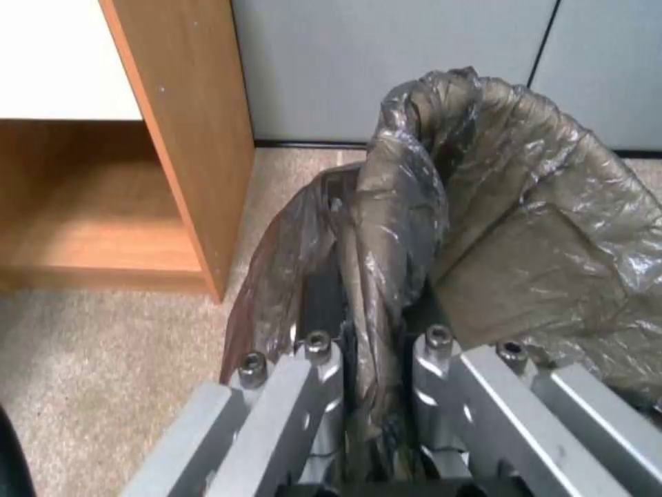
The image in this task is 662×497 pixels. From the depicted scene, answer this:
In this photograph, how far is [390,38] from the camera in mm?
587

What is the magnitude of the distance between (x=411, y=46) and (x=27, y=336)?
0.740 metres

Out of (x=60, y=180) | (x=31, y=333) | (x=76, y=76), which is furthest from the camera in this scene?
(x=60, y=180)

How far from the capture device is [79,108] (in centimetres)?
34.2

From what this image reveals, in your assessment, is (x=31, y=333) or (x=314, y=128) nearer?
(x=31, y=333)

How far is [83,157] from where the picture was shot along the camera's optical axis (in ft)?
2.191

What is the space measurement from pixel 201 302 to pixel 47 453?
0.252 m

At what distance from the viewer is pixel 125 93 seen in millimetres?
342

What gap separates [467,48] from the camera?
23.03 inches

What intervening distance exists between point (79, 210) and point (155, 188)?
0.130 m

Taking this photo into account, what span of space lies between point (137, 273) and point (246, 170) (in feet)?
0.812

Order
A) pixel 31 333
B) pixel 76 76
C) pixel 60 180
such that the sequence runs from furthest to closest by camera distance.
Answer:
1. pixel 60 180
2. pixel 31 333
3. pixel 76 76

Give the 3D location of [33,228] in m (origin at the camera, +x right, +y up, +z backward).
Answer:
(-0.513, 0.032, -0.583)

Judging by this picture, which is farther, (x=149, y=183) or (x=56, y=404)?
(x=149, y=183)

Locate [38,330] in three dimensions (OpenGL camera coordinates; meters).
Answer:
(-0.482, -0.097, -0.558)

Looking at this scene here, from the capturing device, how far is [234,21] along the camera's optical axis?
0.586 m

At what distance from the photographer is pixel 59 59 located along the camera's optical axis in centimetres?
30.5

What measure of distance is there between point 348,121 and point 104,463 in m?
0.596

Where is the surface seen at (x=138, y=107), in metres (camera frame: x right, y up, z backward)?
(-0.203, 0.116, -0.358)

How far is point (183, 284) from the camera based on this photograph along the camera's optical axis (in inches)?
22.49

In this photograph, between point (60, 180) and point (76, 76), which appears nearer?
point (76, 76)

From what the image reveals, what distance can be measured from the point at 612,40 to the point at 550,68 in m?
0.088

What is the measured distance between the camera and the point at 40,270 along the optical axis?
1.838ft
